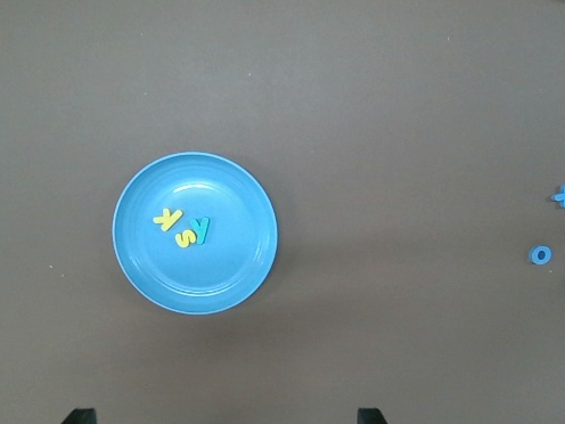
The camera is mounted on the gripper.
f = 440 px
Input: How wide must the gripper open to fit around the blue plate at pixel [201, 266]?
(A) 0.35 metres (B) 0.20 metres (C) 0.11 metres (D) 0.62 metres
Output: B
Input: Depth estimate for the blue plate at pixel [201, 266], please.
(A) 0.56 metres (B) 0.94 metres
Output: A
